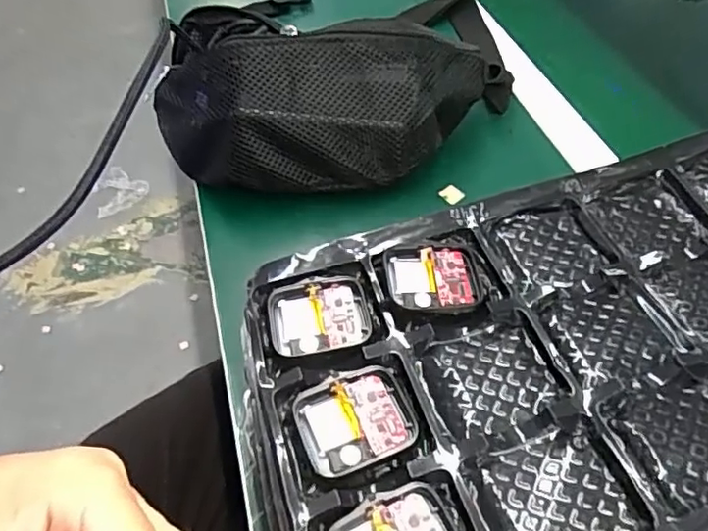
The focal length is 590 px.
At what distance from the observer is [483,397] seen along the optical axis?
0.238m

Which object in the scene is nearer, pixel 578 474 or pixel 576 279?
pixel 578 474

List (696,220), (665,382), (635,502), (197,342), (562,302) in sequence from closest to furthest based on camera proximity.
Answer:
(635,502) < (665,382) < (562,302) < (696,220) < (197,342)

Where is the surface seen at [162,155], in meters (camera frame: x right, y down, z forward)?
(-0.463, -0.268, 1.417)

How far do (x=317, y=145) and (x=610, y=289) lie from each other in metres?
0.236

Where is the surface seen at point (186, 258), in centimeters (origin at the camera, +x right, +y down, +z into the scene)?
(-37.7, -1.9, 133.8)

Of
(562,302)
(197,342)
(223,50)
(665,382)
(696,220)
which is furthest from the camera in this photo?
(197,342)

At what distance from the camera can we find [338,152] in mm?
430

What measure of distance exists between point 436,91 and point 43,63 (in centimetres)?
173.3

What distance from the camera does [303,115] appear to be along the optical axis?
418 mm

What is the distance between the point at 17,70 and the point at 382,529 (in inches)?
78.81

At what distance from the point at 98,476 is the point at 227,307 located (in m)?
0.227

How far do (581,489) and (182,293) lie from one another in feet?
3.806

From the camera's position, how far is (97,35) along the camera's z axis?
5.778 ft

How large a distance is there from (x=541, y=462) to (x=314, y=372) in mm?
95

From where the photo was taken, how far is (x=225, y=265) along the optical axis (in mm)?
442

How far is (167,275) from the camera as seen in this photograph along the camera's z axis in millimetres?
1308

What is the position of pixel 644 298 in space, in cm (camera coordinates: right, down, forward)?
(12.9, 1.4, 25.9)

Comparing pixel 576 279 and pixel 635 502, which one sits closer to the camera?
pixel 635 502

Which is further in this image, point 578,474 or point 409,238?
point 409,238

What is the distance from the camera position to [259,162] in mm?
431

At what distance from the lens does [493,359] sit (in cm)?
24.8

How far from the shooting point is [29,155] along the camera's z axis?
5.289 feet
